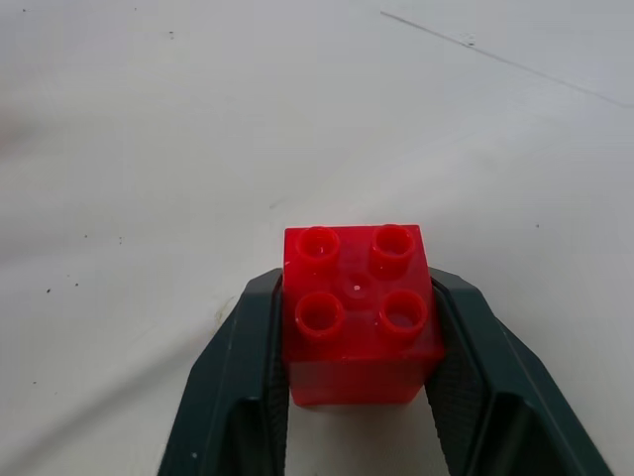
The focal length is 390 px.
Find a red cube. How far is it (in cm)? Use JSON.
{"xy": [362, 342], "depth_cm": 7.2}
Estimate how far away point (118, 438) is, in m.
0.10
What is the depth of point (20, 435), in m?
0.10
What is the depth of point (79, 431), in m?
0.10
